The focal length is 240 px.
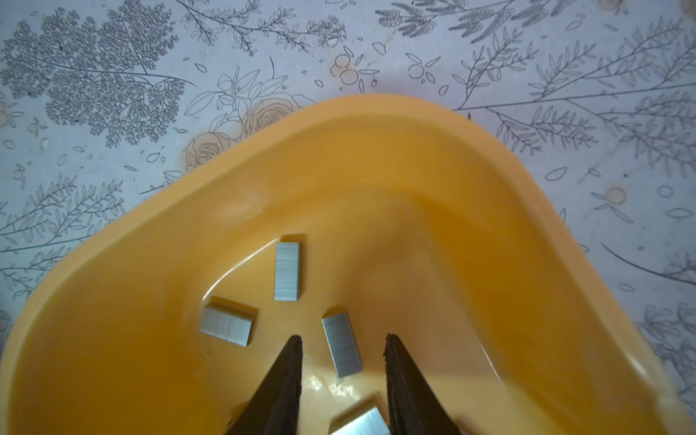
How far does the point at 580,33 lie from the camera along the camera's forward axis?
12.9 centimetres

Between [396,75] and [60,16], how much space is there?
0.218 metres

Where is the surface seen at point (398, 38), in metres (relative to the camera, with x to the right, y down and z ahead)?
(0.031, -0.091, 0.137)

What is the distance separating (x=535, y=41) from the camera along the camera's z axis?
0.428ft

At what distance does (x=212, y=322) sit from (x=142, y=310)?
32 millimetres

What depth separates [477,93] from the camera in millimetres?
131

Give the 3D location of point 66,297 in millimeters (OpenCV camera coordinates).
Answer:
(-84, 25, 74)

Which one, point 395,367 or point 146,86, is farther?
point 146,86

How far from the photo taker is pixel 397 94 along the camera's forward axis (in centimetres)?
13.4

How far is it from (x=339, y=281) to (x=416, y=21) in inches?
5.53

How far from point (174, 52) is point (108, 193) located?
8.8cm

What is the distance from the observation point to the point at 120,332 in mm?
94

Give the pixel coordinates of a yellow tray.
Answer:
(489,226)

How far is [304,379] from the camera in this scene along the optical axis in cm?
12.2

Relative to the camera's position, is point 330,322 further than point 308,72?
No

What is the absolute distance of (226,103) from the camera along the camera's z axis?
0.142 metres

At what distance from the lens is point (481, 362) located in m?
0.115

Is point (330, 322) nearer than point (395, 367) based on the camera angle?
No
